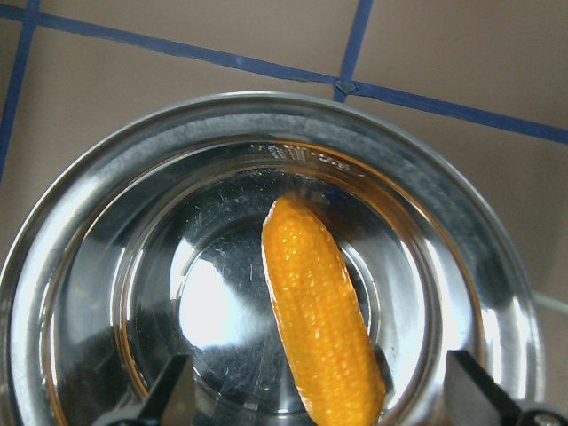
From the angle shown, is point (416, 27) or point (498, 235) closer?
point (498, 235)

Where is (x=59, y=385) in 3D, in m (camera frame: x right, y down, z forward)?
(-0.114, 0.087, 0.203)

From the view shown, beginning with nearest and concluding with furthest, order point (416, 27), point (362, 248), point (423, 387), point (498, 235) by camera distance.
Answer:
1. point (498, 235)
2. point (423, 387)
3. point (362, 248)
4. point (416, 27)

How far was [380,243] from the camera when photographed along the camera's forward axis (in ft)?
0.82

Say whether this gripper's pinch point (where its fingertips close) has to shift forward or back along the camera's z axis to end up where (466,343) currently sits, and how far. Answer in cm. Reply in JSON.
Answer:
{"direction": "forward", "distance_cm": 4.2}

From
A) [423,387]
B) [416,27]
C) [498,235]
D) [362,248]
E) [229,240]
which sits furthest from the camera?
[416,27]

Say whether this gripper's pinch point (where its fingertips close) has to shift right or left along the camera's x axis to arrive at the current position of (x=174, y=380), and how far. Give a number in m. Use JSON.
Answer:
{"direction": "left", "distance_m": 0.046}

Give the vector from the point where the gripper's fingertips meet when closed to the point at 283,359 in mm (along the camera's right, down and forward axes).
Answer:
(-15, 41, 118)

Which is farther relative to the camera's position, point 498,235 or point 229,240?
point 229,240

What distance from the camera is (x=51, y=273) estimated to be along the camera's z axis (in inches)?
7.52

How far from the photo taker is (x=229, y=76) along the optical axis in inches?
12.27

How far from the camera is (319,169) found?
226 mm

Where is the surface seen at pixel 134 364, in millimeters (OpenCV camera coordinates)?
(-97, 97, 258)

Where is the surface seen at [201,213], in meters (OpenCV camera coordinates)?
(-0.058, 0.002, 0.269)

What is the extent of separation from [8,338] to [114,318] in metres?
0.07

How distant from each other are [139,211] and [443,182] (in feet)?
0.52

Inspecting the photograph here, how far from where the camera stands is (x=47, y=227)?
7.29 inches

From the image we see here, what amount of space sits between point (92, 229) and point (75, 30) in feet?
0.65

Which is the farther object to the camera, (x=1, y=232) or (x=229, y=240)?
(x=1, y=232)

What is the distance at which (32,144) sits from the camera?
0.32m

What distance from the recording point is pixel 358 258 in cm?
26.5

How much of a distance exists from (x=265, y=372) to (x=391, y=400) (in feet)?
0.28

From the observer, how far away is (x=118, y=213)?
0.21 metres

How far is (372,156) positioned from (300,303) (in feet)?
0.31

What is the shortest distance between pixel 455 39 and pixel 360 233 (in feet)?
0.55

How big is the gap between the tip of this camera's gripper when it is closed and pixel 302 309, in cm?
7.2

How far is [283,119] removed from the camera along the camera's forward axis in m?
0.18
